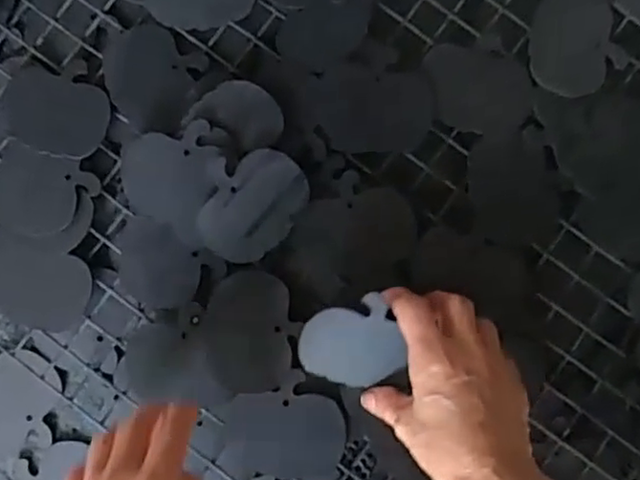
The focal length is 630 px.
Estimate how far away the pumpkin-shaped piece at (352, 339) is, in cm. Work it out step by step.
Edges: (301, 364), (399, 328)
Actual size ≈ 6.5 cm
Size in the image = √((399 - 301)² + (364 - 328)²) = 104 px
Depth = focal length × actual size / size in the image = 630 × 6.5 / 104 = 39.4 cm
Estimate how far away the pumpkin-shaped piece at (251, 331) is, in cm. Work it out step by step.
Edges: (251, 269), (251, 393)
Actual size ≈ 8.3 cm
Size in the image = 393 - 269 = 124 px
Depth = focal length × actual size / size in the image = 630 × 8.3 / 124 = 42.2 cm
